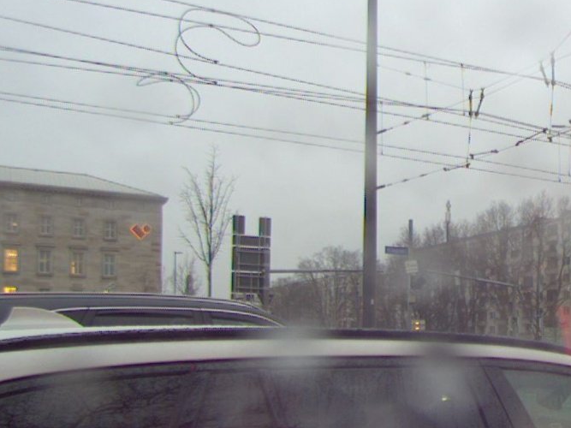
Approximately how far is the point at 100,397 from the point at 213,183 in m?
21.3

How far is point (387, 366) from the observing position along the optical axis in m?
2.26

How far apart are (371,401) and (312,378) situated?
19 centimetres

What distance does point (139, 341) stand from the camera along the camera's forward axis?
209cm

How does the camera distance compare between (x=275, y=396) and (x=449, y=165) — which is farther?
(x=449, y=165)

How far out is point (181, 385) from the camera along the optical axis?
209 centimetres

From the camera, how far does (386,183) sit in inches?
923

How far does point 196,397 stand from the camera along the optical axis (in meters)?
2.05

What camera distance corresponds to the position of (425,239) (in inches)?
914

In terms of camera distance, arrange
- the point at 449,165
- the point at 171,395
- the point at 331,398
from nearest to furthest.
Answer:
the point at 171,395 → the point at 331,398 → the point at 449,165

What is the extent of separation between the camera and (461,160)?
69.0 feet

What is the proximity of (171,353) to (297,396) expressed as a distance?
350 millimetres

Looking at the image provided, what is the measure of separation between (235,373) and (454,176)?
2166 cm

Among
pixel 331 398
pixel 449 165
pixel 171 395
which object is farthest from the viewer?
pixel 449 165

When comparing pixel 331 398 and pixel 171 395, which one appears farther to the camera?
pixel 331 398

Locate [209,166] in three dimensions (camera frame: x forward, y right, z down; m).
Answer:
(23.14, -1.88, -1.15)

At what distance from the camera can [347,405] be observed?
2.28 meters

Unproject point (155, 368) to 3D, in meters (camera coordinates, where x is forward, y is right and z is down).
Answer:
(2.10, -0.31, 0.36)

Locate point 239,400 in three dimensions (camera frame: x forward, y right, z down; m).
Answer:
(2.13, -0.12, 0.45)

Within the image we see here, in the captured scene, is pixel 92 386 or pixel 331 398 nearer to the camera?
pixel 92 386

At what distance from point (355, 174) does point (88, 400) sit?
21.7m

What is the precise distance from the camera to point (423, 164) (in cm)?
2332

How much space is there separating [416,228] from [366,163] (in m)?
2.17
